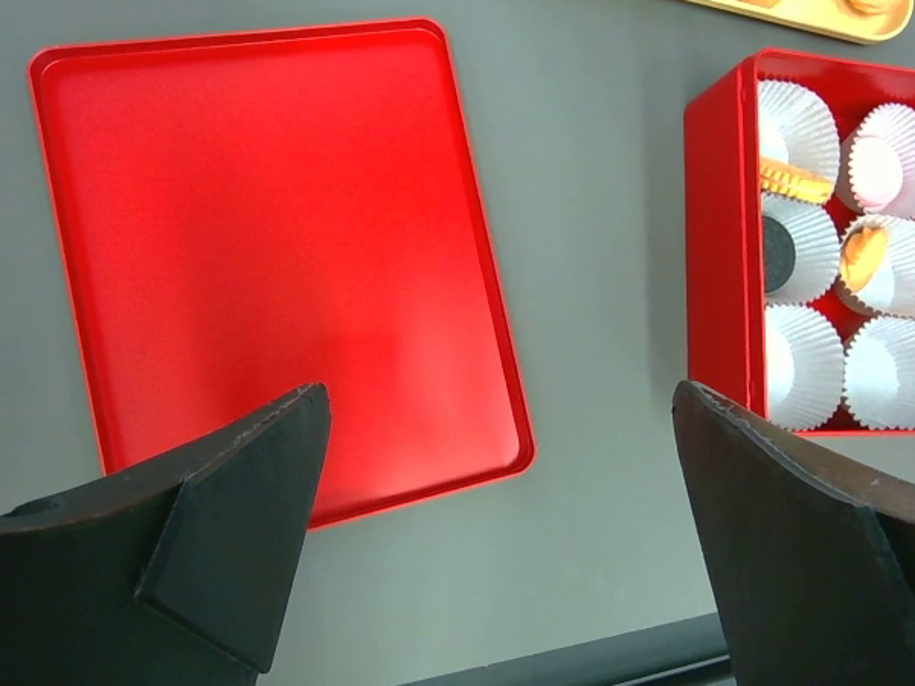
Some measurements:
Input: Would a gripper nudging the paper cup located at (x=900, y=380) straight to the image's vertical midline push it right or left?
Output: left
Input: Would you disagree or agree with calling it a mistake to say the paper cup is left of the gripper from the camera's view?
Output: agree
